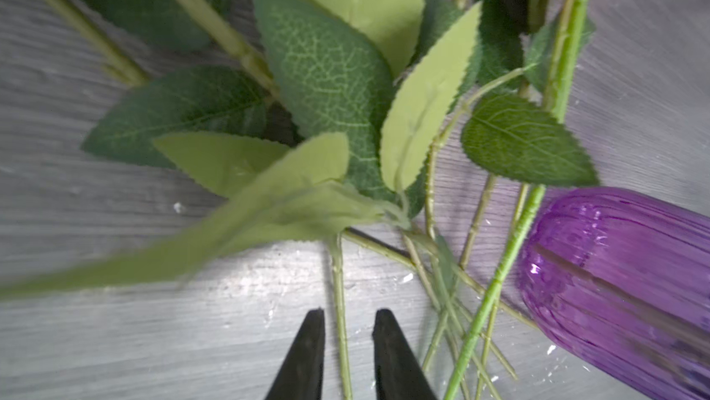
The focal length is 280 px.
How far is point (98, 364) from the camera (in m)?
0.098
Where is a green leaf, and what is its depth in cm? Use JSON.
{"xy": [515, 140], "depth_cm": 10.0}
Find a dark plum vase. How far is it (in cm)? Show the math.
Position in the image: (631, 287)
Endpoints: (618, 379), (680, 207)
Span in the image = sqrt((680 - 618)**2 + (379 - 207)**2) = 183 px
Physical span ~ 9.6 cm
Distance from the camera = focal length * physical span / span in the image = 280 * 9.6 / 183 = 14.7 cm
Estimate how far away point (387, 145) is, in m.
0.085
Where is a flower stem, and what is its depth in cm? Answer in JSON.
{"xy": [239, 48], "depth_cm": 7.7}
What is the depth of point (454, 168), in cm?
15.2
